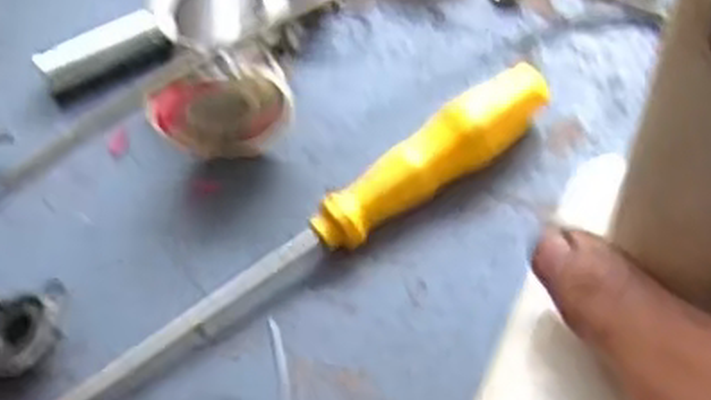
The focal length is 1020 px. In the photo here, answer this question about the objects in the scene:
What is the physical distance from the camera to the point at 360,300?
366mm

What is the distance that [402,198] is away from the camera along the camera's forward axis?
37.4 cm

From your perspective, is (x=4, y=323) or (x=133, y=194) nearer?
(x=4, y=323)

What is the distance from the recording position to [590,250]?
11.26 inches

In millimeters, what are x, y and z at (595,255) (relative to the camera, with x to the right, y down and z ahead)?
(67, 15, 284)

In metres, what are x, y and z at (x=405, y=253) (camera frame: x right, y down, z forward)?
(0.018, 0.020, 0.375)

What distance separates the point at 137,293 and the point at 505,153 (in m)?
0.149

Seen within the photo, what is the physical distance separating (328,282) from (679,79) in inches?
6.55

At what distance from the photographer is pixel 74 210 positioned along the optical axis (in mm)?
398

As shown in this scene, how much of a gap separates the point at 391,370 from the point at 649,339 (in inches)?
4.61

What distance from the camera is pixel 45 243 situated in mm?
392

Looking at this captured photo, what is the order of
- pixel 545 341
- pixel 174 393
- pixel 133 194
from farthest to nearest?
pixel 133 194 → pixel 174 393 → pixel 545 341

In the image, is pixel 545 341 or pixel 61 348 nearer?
pixel 545 341

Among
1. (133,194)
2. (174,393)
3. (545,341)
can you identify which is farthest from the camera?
(133,194)

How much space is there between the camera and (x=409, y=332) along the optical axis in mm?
359

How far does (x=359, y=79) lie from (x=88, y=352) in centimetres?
15.4

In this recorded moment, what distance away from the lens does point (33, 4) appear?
1.536ft

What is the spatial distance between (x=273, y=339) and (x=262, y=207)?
5.8 centimetres

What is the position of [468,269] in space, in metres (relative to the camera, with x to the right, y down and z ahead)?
(0.041, 0.025, 0.370)

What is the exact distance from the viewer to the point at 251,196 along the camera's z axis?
0.398m

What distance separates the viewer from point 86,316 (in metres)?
0.371

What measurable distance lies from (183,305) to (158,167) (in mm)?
65

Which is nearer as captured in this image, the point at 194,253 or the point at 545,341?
the point at 545,341
